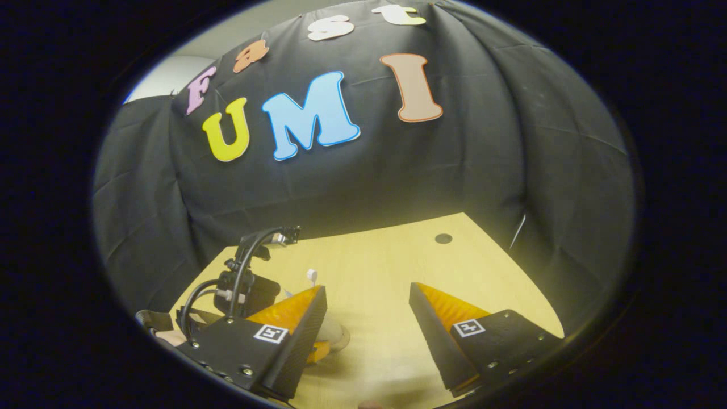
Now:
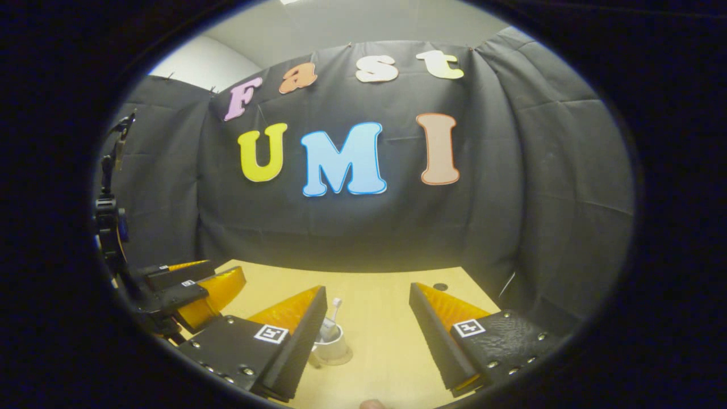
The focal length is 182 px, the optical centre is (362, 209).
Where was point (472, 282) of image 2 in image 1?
[478, 230]
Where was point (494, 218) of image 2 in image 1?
[490, 155]
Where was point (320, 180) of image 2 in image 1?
[288, 141]
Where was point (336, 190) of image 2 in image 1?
[307, 146]
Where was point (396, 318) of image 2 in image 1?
[399, 279]
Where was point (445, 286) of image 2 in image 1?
[449, 237]
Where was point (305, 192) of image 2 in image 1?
[277, 156]
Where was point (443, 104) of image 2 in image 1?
[409, 45]
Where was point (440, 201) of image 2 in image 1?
[426, 139]
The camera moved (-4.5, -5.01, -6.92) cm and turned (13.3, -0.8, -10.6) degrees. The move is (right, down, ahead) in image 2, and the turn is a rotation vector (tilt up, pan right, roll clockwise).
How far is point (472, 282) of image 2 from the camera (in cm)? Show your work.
Match in image 1: (478, 230)
Lens distortion: too large to triangulate
Depth ≈ 54.1 cm
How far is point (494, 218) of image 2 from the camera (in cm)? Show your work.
Match in image 1: (490, 155)
Lens distortion: too large to triangulate
Depth ≈ 58.9 cm
